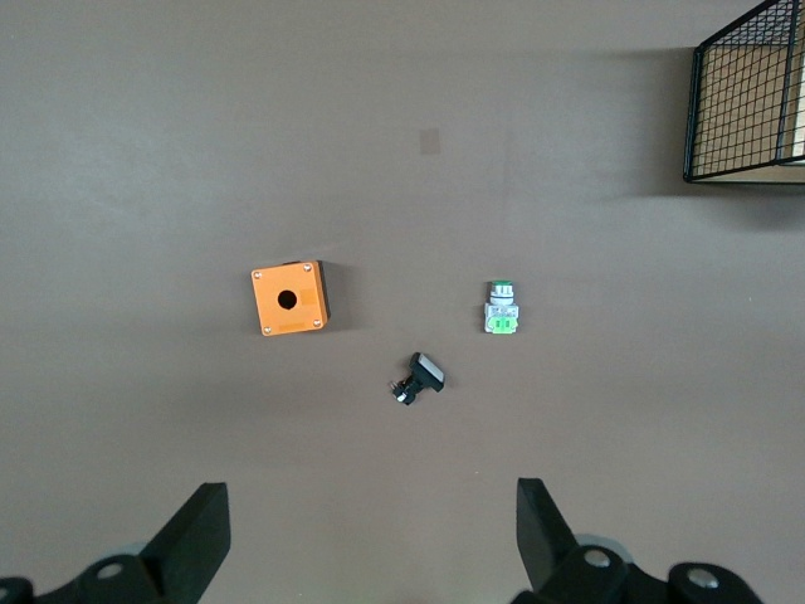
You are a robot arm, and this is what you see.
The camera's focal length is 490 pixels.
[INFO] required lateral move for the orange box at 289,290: left
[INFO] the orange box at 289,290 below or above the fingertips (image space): above
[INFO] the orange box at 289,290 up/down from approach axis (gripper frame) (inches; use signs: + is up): 1.9
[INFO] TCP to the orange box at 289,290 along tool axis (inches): 15.4
